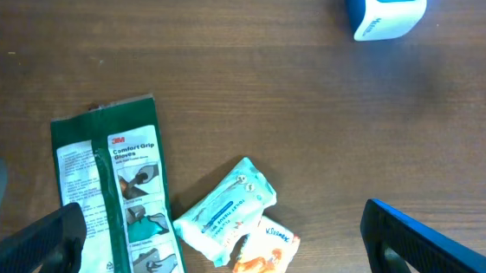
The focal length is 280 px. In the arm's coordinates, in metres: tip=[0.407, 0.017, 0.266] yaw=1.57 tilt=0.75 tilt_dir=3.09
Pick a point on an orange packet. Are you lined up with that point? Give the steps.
Orange packet: at (269, 249)
Spot straight below the gripper: (214, 206)
Error right in the image ≈ 0.065 m
Error up in the image ≈ -0.047 m
Image right, in the arm's axes = (cos(yaw), sin(yaw)) = (cos(1.57), sin(1.57)) = (0.001, 1.000)
Image up, in the arm's axes = (-sin(yaw), cos(yaw)) = (-1.000, 0.001)
Move = error right × image right + error up × image up = 0.065 × (0.001, 1.000) + (-0.047) × (-1.000, 0.001) = (0.047, 0.065) m
Target = tip + move = (0.407, 0.017) + (0.047, 0.065) = (0.454, 0.082) m
Distance to move = √(0.047² + 0.065²) = 0.080 m
Lined up (within 0.02 m)? 0.080 ≥ 0.02, so no
